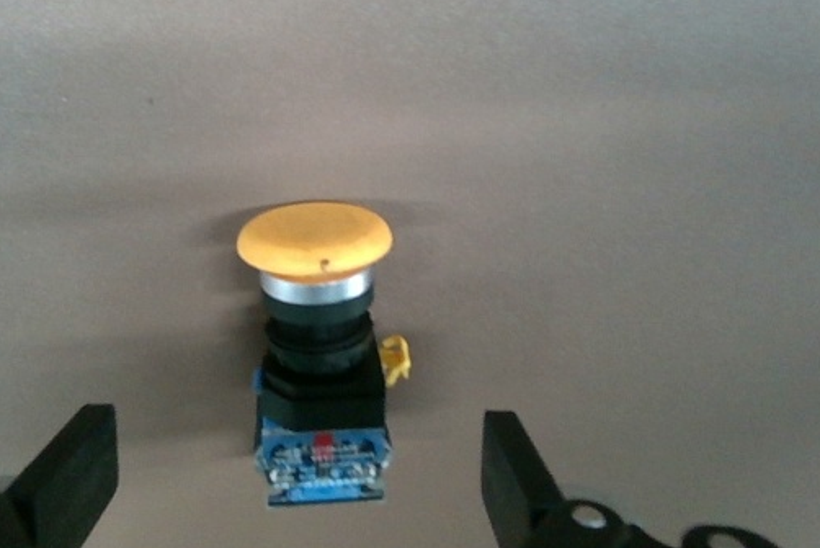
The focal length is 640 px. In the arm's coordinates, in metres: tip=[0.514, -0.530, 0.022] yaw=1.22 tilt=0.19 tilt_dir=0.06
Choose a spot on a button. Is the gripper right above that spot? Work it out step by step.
Button: pixel (317, 355)
Where the gripper would land: (300, 446)
Offset right in the picture ≈ 0.005 m
Offset up in the picture ≈ 0.026 m
Picture right, in the arm's axes = (cos(yaw), sin(yaw)) = (cos(1.22), sin(1.22)) = (0.344, 0.939)
Picture up, in the arm's axes = (-sin(yaw), cos(yaw)) = (-0.939, 0.344)
Move = offset right × picture right + offset up × picture up = 0.005 × (0.344, 0.939) + 0.026 × (-0.939, 0.344) = (-0.023, 0.014) m
New position = tip + move = (0.514, -0.530) + (-0.023, 0.014) = (0.491, -0.516) m
Length of the move = √((-0.023)² + 0.014²) = 0.027 m
Lined up (within 0.02 m)? 0.027 ≥ 0.02, so no
